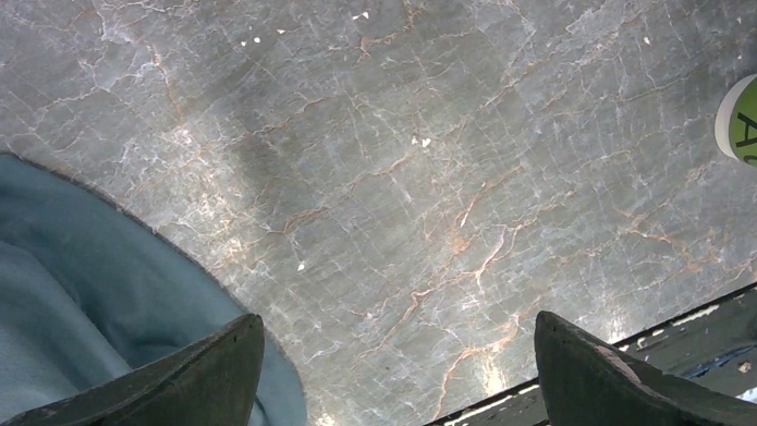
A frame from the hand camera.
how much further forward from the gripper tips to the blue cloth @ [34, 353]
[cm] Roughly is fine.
1 cm or so.

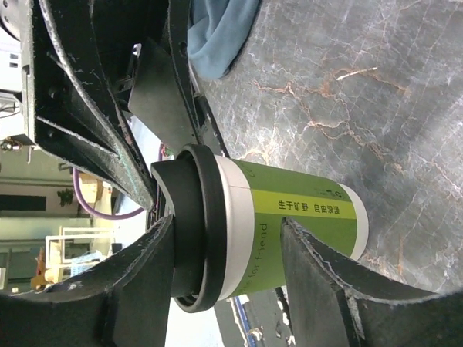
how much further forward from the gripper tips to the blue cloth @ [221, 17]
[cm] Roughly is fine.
28 cm or so.

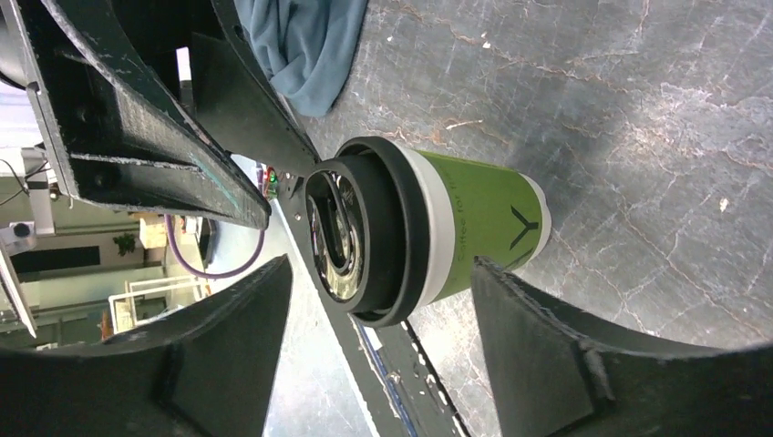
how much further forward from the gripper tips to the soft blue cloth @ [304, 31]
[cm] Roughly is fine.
29 cm or so.

